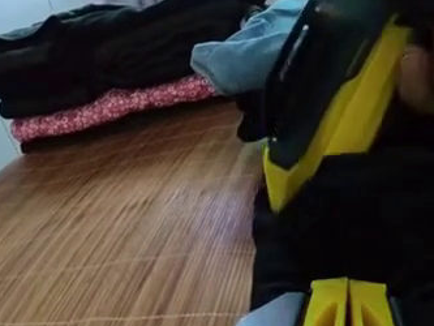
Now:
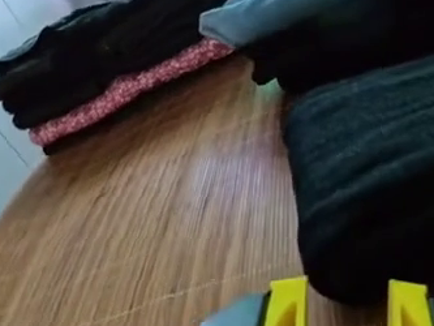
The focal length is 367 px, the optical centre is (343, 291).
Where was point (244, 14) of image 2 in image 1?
[242, 56]
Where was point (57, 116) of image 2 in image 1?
[43, 114]
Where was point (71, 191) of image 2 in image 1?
[28, 203]
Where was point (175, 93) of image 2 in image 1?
[165, 121]
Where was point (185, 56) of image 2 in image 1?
[184, 85]
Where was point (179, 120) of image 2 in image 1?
[155, 157]
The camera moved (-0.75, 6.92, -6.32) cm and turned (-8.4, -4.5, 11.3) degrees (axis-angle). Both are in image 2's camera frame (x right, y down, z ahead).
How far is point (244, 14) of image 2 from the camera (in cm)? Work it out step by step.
In image 1: (242, 56)
Lens distortion: too large to triangulate
Depth by eye ≈ 33.8 cm
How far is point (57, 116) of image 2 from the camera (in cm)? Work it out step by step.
In image 1: (43, 114)
Lens distortion: too large to triangulate
Depth by eye ≈ 62.2 cm
